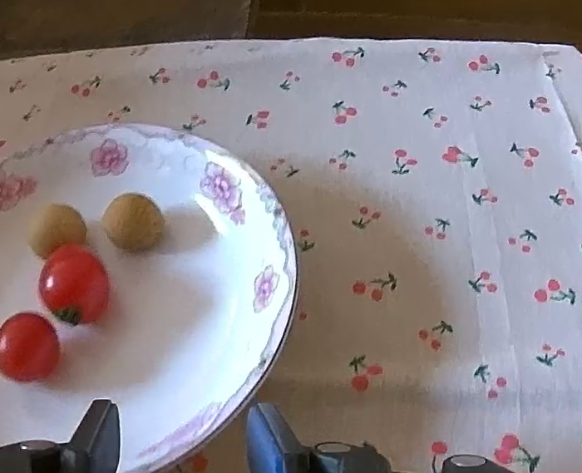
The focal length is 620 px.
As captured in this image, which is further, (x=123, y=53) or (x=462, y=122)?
(x=123, y=53)

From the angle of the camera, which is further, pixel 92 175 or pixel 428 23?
pixel 428 23

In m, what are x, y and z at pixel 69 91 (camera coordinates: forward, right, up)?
(0.363, -0.136, 0.092)

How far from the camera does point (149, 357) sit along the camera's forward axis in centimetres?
24.1

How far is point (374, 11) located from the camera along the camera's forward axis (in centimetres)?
85.4

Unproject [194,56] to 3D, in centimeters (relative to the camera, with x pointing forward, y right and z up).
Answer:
(36.5, -5.6, 11.0)

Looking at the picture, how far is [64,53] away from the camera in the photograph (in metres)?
0.390

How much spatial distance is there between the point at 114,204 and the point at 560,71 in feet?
0.887

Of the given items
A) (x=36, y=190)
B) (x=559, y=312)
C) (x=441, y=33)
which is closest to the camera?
(x=559, y=312)

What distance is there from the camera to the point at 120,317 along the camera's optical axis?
0.830ft

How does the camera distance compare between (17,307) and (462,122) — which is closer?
(17,307)

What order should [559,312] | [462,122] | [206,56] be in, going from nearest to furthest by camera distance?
1. [559,312]
2. [462,122]
3. [206,56]

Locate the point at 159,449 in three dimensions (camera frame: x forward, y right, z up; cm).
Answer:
(19.3, -4.2, -7.0)

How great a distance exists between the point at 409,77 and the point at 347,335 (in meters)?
0.169

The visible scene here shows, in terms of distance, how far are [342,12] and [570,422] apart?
0.746 meters

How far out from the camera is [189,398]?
0.730ft

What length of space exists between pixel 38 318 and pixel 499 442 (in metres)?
0.185

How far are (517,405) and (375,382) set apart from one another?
5.8 cm

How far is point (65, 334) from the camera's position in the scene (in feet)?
0.814

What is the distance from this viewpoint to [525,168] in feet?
0.985

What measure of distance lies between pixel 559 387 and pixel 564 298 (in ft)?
0.146

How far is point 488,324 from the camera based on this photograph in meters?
0.249

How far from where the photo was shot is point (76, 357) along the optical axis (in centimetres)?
24.1
